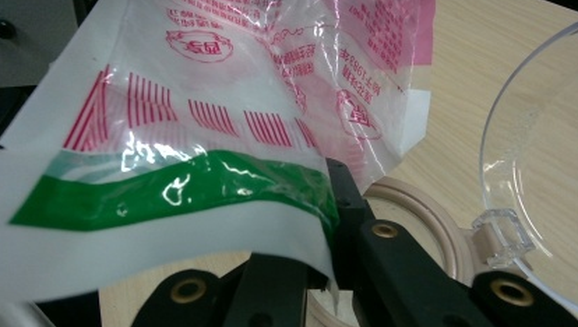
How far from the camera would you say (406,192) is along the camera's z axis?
0.141 meters

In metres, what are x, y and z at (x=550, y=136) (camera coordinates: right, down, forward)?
(0.232, -0.024, 0.266)

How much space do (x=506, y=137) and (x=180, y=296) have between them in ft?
0.402

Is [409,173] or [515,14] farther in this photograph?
[515,14]

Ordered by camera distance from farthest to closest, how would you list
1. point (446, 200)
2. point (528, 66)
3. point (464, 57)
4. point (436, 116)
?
point (464, 57) > point (436, 116) > point (446, 200) > point (528, 66)

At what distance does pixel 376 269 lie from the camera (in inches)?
2.45

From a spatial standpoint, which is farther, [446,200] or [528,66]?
[446,200]

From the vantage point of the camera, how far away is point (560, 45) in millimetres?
89

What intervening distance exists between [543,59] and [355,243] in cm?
8.5

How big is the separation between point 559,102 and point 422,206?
0.262 meters

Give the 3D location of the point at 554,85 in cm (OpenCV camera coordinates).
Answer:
(8.9, -2.6, 10.0)

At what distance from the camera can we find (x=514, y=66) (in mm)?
328

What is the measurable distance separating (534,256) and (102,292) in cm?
30.7

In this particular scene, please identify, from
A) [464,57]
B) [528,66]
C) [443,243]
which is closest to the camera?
[528,66]

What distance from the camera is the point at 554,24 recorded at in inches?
14.49

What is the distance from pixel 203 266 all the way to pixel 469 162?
0.769 ft

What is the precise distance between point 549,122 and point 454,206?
13.7 cm

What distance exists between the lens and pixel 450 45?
0.364 m

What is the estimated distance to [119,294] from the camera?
0.220 metres

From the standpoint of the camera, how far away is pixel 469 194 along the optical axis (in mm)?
239

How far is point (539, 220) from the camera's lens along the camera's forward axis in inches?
8.67

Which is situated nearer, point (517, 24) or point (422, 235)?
point (422, 235)

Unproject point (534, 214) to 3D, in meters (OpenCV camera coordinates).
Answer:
(0.183, 0.038, 0.224)
